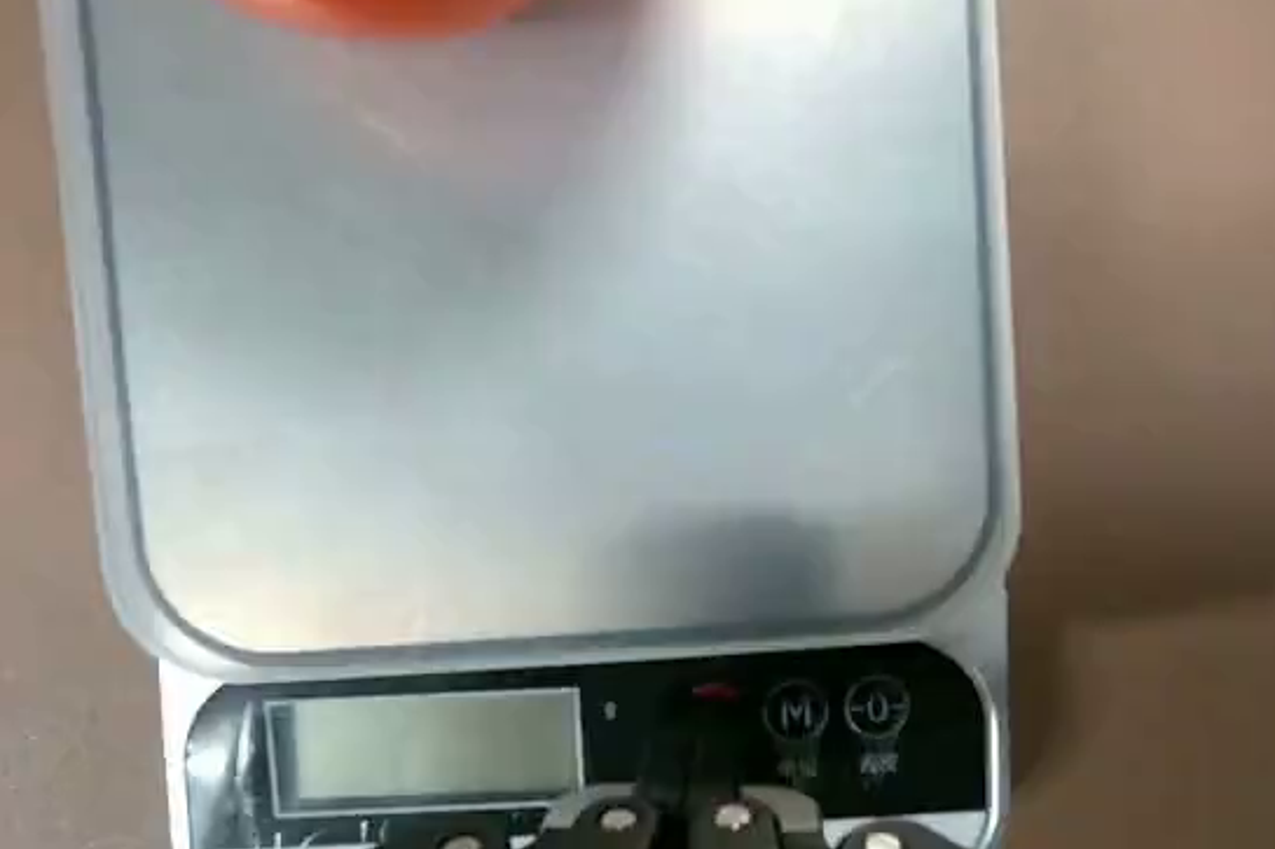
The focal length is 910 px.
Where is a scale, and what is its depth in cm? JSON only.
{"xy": [548, 368], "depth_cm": 14.5}
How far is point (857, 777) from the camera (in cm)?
16.6
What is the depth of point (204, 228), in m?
0.14
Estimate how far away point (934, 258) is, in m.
0.15
